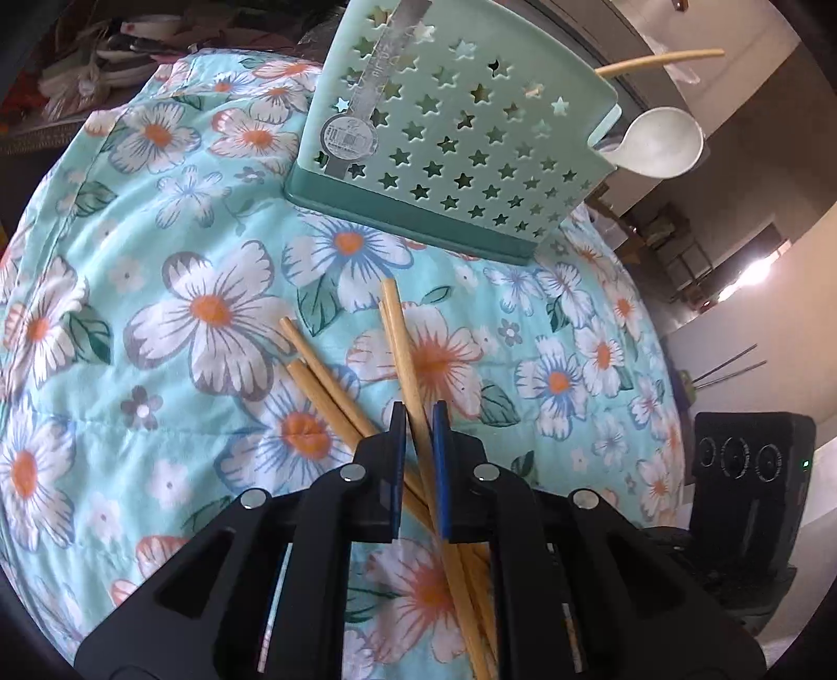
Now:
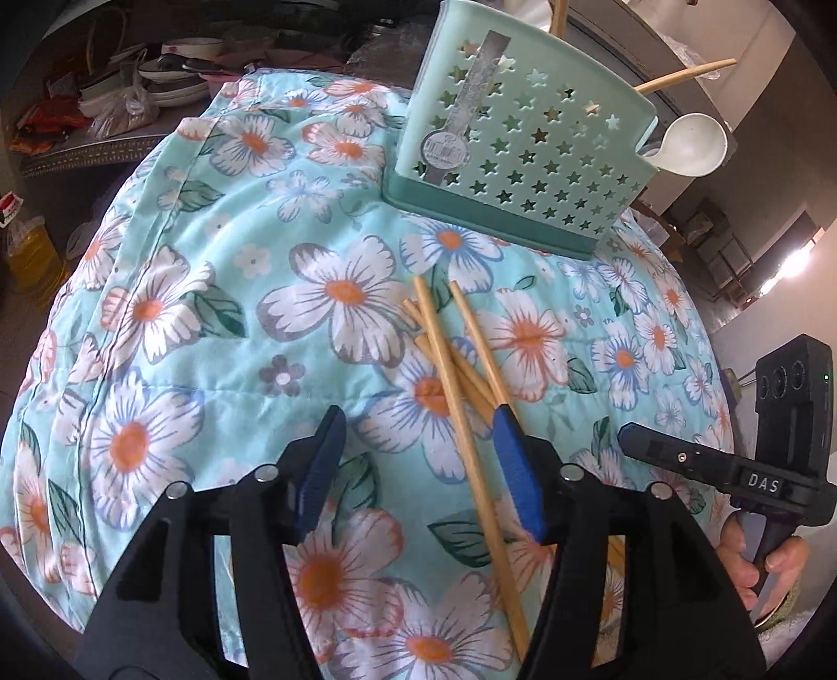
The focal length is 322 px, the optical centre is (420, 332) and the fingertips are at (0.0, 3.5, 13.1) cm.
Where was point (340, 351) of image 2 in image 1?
[199, 380]
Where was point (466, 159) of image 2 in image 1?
[373, 148]
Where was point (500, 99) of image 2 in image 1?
[415, 75]
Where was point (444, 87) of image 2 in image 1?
[348, 63]
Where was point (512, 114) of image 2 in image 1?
[429, 94]
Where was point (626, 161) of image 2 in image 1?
[575, 154]
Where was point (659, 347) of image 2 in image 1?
[603, 365]
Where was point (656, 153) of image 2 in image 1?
[615, 149]
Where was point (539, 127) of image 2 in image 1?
[463, 110]
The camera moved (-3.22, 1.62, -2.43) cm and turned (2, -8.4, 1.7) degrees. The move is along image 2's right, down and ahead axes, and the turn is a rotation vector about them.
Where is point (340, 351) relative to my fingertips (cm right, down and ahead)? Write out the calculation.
Same point in image 1: (199, 380)
Lens distortion: too large to triangulate
Depth: about 13.2 cm
Right of the camera = (x - centre x) * depth / focal length = (340 - 420) * 13.2 / 322 = -3.3 cm
Down from the camera = (y - centre y) * depth / focal length = (351 - 332) * 13.2 / 322 = 0.8 cm
Offset = (right, down, depth) - fingertips = (-3.3, 0.8, 13.2) - (0.0, 3.5, 13.1) = (-3.3, -2.7, 0.1) cm
Between the fingers? no
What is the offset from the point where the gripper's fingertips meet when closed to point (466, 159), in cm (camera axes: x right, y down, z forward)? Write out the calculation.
Same point in image 1: (373, 148)
Lens distortion: too large to triangulate
Depth: about 16.9 cm
Right of the camera: about 2.7 cm
Down from the camera: about -10.2 cm
Offset = (right, down, depth) - fingertips = (2.7, -10.2, 16.9) - (0.0, 3.5, 13.1) = (2.7, -13.7, 3.8) cm
Between the fingers? no
